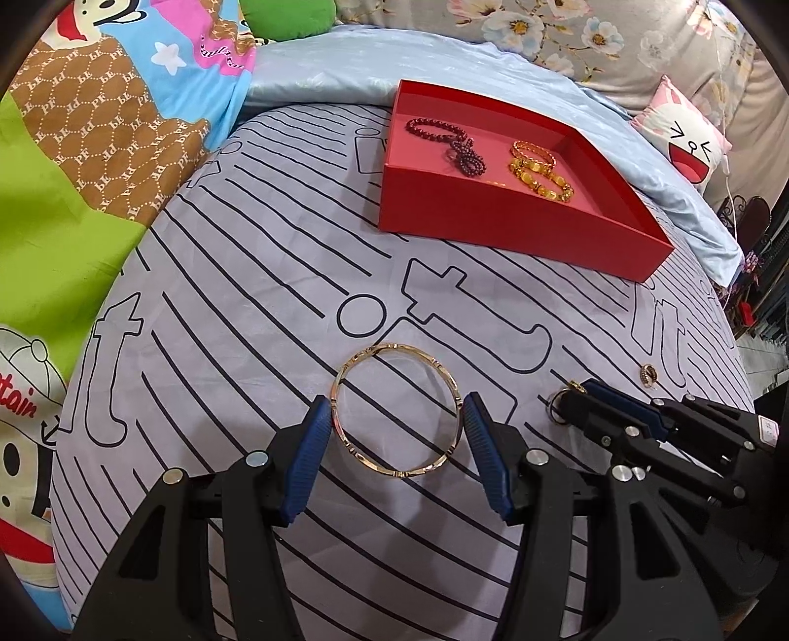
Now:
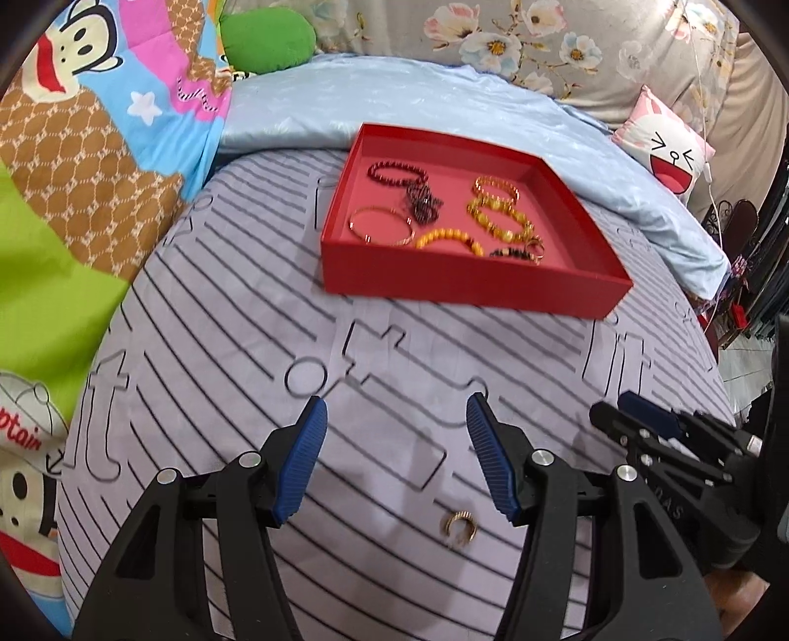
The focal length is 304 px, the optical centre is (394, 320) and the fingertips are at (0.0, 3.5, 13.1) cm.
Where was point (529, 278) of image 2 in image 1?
[583, 230]
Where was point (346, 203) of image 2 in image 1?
[393, 149]
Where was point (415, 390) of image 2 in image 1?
[482, 332]
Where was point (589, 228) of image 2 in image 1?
[627, 194]
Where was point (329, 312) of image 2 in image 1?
[383, 250]
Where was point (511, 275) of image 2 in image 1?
[570, 223]
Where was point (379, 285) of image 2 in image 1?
[439, 223]
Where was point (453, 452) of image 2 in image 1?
[524, 401]
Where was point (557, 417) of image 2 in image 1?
[615, 372]
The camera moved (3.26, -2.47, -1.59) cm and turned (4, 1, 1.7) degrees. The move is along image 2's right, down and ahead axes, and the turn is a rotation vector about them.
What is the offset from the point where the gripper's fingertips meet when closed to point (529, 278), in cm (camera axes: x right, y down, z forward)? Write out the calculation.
In image 1: (583, 230)
Lens distortion: too large to triangulate
Depth by eye ≈ 19.0 cm
Right of the camera ≈ 9.1 cm
Down from the camera ≈ -2.8 cm
From the fingertips = (right, down, depth) − fingertips = (9.1, -2.8, 19.0) − (0.0, 3.5, 13.1) = (9.1, -6.3, 5.9) cm
Between the fingers? no
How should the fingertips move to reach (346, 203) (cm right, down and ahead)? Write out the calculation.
In image 1: (393, 149)
Lens distortion: noticeable, but triangulation still works here
Without the rotation = (393, 149) rotated by (-4, -1, -1.7) degrees = (383, 176)
Parallax in x = 383 − 346 = 37 px
Pixels from centre = 383 − 394 = -11 px
Depth = (focal length × move right − pixels from centre × move ahead) / parallax = (304 × 3.26 − (-11) × (-1.59)) / 37 = (991.04 − 17.49) / 37 = 973.55 / 37 = 26.3 cm
Right of the camera ≈ -4.4 cm
Down from the camera ≈ -10.8 cm
From the fingertips = (right, down, depth) − fingertips = (-4.4, -10.8, 26.3) − (0.0, 3.5, 13.1) = (-4.4, -14.3, 13.2) cm
Between the fingers? no
